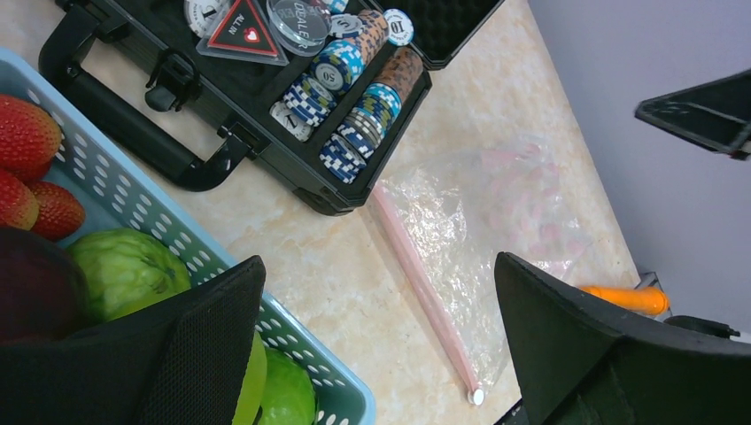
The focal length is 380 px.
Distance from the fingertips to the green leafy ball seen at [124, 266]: 14.2 cm.
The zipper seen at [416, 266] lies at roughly 40.9 cm from the camera.
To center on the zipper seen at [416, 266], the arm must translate right.
